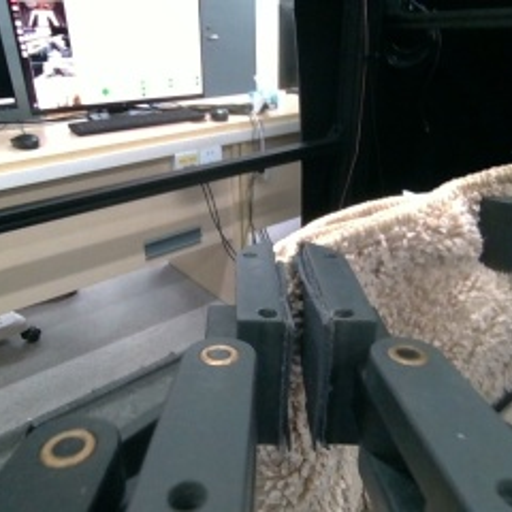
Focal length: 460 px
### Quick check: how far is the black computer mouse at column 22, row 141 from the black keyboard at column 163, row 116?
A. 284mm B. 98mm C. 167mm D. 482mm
D.

